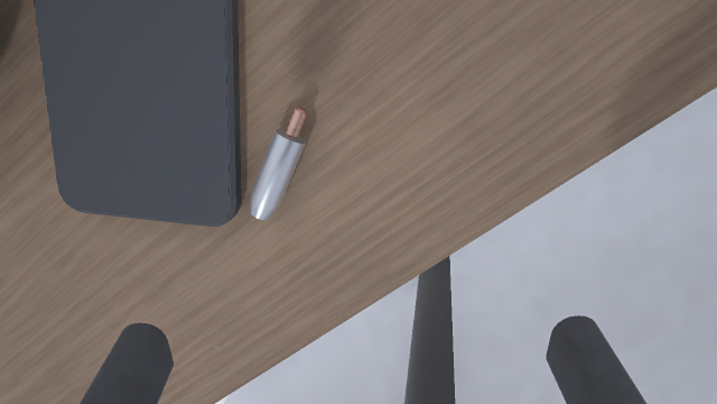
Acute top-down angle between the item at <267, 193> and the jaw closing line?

approximately 65 degrees

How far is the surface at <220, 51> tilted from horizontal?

approximately 1 degree

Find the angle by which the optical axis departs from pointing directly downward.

approximately 18 degrees

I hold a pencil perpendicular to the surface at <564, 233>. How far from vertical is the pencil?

approximately 90 degrees

